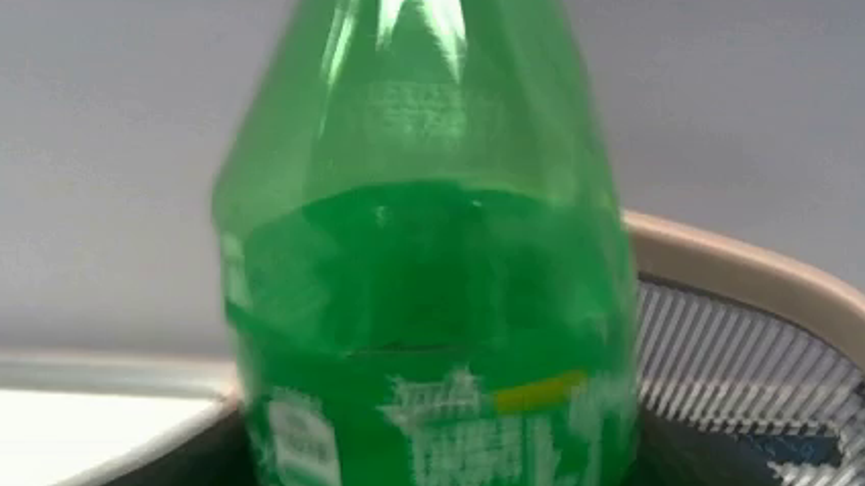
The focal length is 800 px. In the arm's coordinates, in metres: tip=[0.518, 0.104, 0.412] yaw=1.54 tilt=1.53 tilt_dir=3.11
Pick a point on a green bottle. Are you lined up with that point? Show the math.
Green bottle: pixel (429, 282)
Where the gripper would land if lowered straight down: (448, 413)
Offset right in the image ≈ -0.002 m
Offset up in the image ≈ -0.013 m (measured parallel to the ground, though from here the point appears above the landing spot)
Image right, in the arm's axes = (cos(yaw), sin(yaw)) = (cos(1.54), sin(1.54)) = (0.031, 1.000)
Image up, in the arm's axes = (-sin(yaw), cos(yaw)) = (-1.000, 0.031)
Move = offset right × image right + offset up × image up = -0.002 × (0.031, 1.000) + (-0.013) × (-1.000, 0.031) = (0.013, -0.002) m
Goal = tip + move = (0.518, 0.104) + (0.013, -0.002) = (0.531, 0.102) m
Length of the move = √(0.013² + (-0.002)²) = 0.013 m
Lined up (within 0.02 m)? 0.013 < 0.02, so yes
